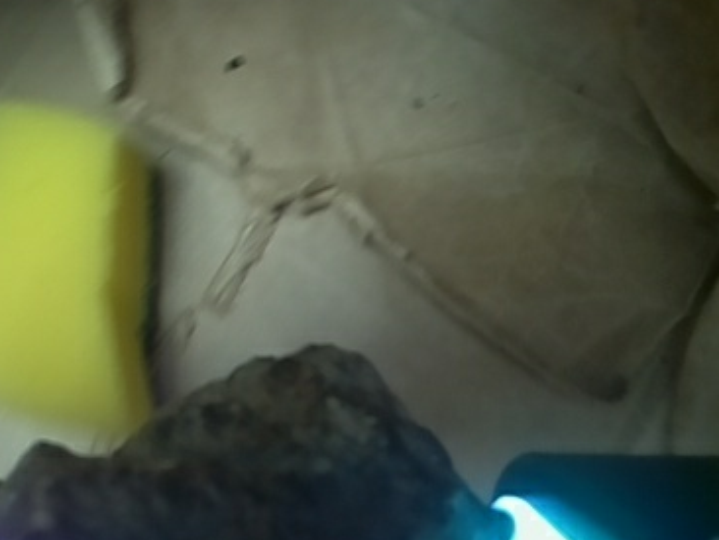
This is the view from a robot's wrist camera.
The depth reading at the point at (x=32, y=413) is 0.108 m.
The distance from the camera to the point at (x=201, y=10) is 0.135 m.
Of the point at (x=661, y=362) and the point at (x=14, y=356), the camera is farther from the point at (x=661, y=362).
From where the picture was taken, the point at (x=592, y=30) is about 0.143 m away.
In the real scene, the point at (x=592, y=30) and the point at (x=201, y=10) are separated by 0.081 m, point to point.
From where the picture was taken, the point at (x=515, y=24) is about 0.144 m away.
